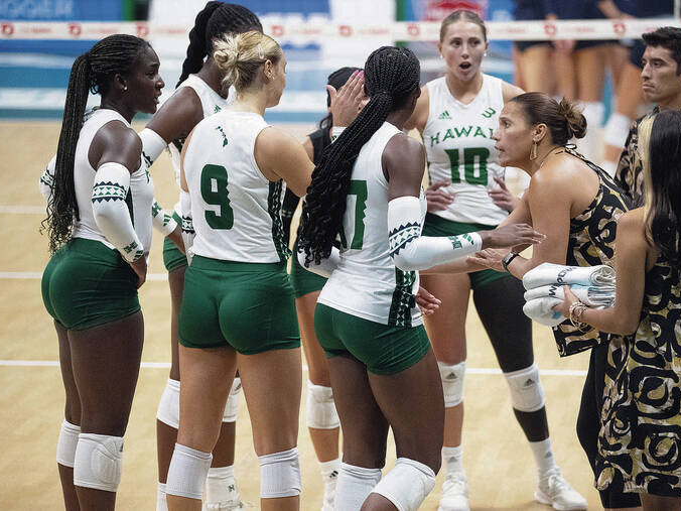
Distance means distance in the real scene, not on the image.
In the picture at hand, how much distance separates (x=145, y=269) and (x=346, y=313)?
1267mm

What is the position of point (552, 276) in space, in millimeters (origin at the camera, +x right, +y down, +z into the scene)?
(658, 66, 6249)

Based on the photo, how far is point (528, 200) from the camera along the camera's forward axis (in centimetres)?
675

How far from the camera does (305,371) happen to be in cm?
1288

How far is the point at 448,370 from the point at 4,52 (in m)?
19.3

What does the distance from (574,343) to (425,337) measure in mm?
523

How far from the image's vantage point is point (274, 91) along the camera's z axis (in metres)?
6.89

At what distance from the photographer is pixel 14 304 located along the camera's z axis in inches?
575

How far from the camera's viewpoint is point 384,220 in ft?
21.0

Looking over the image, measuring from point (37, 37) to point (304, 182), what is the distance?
16.9 m

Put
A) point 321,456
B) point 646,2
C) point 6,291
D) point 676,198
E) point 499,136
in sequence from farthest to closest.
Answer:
point 646,2, point 6,291, point 321,456, point 499,136, point 676,198

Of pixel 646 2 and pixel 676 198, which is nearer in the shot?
pixel 676 198

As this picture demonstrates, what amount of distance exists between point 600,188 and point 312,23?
1950cm

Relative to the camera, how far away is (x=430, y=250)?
241 inches

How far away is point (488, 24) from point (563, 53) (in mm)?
1103

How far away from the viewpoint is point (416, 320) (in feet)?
21.6

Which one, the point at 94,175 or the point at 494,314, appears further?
the point at 494,314

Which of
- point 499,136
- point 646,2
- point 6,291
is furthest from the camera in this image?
point 646,2

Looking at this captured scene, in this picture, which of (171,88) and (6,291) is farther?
(171,88)

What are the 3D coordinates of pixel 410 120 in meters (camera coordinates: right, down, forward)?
(0.33, -0.63, 9.42)

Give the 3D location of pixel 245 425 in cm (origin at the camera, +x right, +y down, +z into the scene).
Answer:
(-51, 91, 1078)

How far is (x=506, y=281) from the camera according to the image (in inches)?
351

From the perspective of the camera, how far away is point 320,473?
9.52 metres
